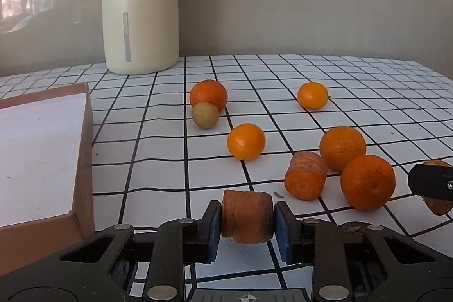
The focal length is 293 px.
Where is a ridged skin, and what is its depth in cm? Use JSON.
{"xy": [247, 216], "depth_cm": 13.3}
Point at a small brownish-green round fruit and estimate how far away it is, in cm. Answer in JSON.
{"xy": [205, 115], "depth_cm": 28.2}
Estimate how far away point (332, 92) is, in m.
0.406
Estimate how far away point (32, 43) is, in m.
0.483
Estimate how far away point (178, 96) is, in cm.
36.9
